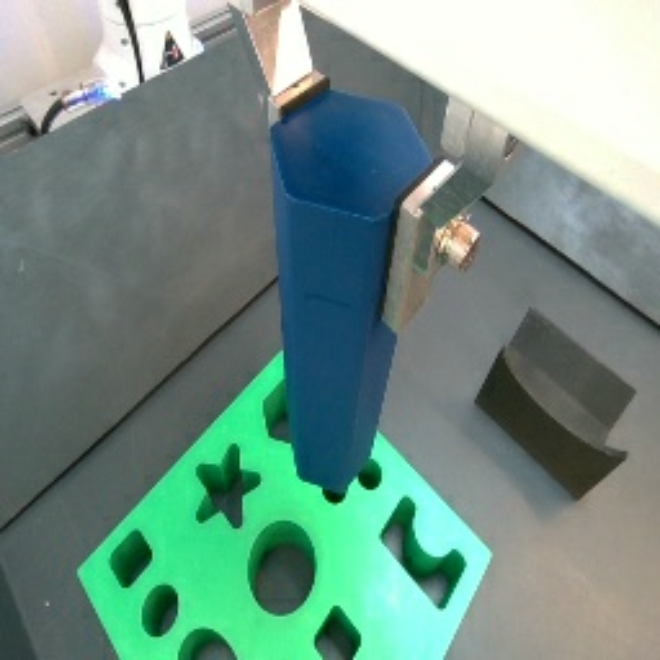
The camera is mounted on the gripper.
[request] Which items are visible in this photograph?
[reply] The photograph shows a blue hexagonal prism, a green board with shaped holes, a black block with a curved recess, metal gripper fingers, and part of some white equipment.
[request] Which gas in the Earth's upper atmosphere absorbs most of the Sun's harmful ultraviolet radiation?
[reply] Ozone absorbs most of the Sun's harmful ultraviolet radiation.
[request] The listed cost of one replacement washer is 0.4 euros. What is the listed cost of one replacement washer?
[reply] One replacement washer costs 0.4 euros.
[request] Please report the distance between the lens and the point at (78, 400). (Unit: centimeters) Roughly is fine. Digits only.
[reply] 38
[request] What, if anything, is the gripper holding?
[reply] The gripper is holding a long blue hexagonal prism.
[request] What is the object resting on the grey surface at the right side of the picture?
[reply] A black block with a curved recess
